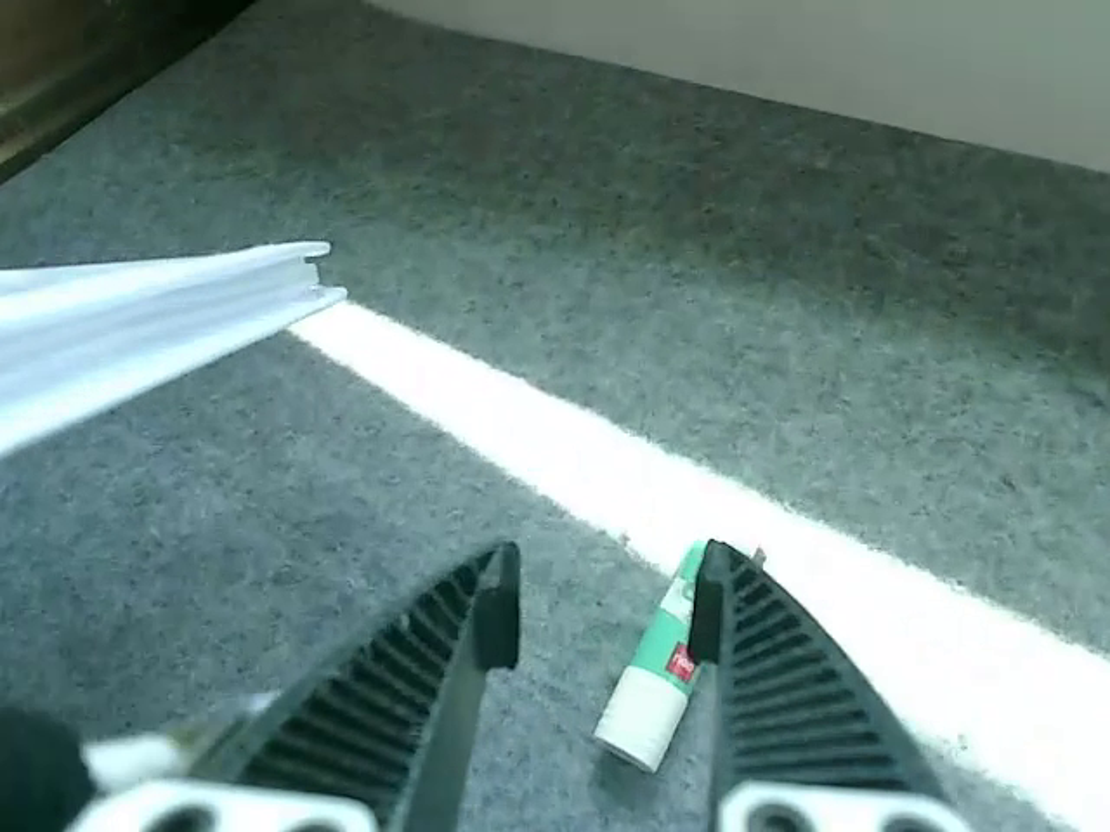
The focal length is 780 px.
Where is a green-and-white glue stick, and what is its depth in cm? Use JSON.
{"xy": [656, 685], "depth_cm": 21.6}
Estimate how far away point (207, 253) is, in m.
0.397
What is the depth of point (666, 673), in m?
0.218
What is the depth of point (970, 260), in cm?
30.3
